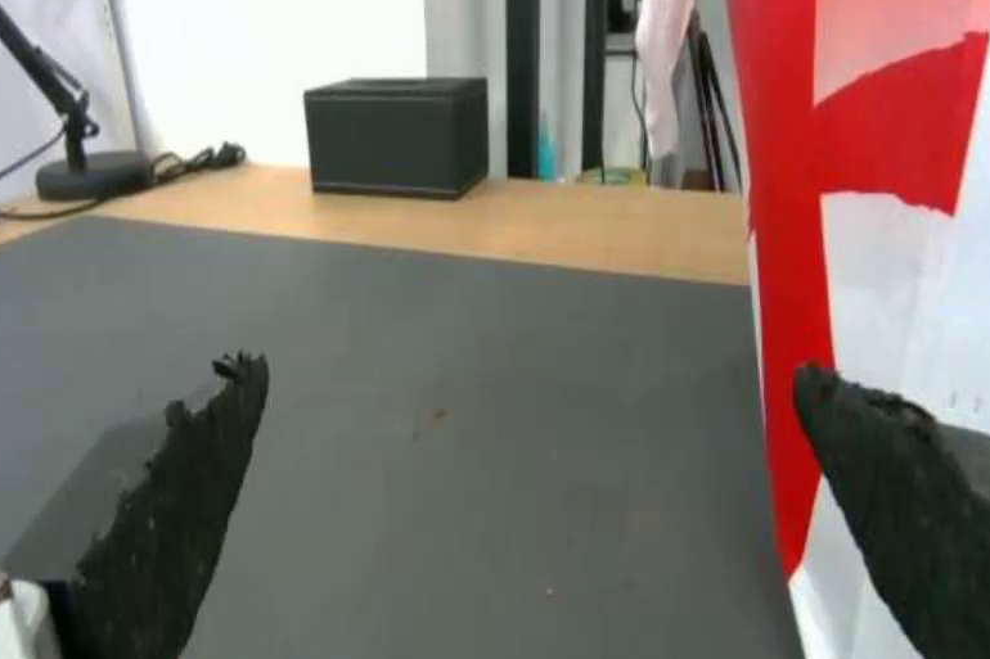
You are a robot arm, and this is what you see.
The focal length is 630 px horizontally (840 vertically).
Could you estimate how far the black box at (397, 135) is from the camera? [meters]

0.750m

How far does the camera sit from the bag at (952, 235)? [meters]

0.165m

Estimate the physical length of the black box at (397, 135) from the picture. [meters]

0.227m

